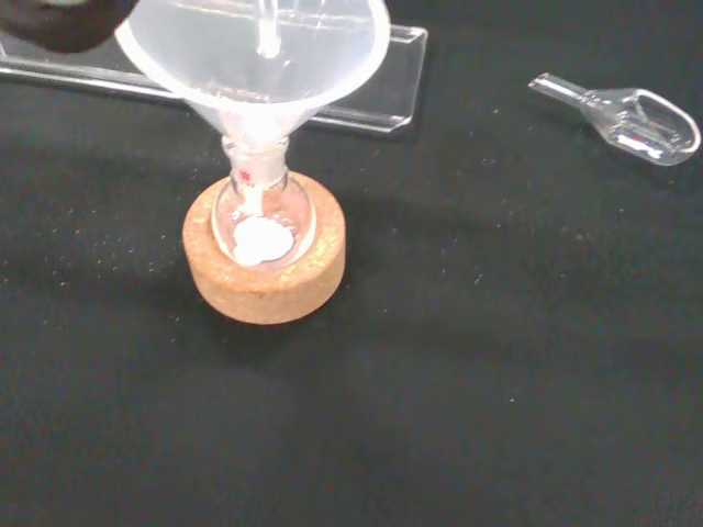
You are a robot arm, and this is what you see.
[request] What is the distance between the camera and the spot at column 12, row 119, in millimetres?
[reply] Approximately 405 mm.
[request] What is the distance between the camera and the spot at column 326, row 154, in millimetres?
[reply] Approximately 402 mm.
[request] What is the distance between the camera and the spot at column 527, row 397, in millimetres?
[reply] Approximately 315 mm.
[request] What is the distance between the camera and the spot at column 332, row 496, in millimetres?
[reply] Approximately 284 mm.
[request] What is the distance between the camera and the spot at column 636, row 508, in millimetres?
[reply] Approximately 288 mm.
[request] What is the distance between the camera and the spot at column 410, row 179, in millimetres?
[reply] Approximately 393 mm.
